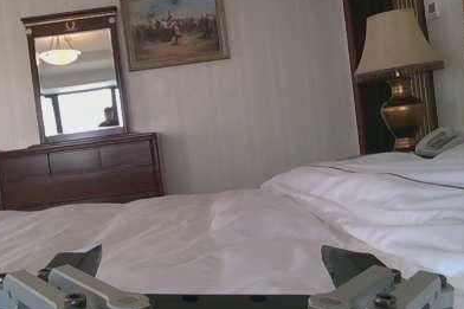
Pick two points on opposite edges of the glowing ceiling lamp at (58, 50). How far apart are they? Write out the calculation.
Physical span ≈ 22.9 cm
Endpoints: (45, 61), (70, 43)
Span in pixels = √((70 − 45)² + (61 − 43)²) = 31 px
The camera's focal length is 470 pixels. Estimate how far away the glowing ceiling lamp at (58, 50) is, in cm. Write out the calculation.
Depth = focal length × physical span ÷ span in pixels = 470 × 22.9 ÷ 31 = 347.2 cm
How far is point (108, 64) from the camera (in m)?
3.468
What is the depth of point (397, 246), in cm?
66.2
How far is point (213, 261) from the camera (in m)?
0.758
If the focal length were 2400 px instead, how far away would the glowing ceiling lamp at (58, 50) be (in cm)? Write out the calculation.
Depth = focal length × physical span ÷ span in pixels = 2400 × 22.9 ÷ 31 = 1772.9 cm
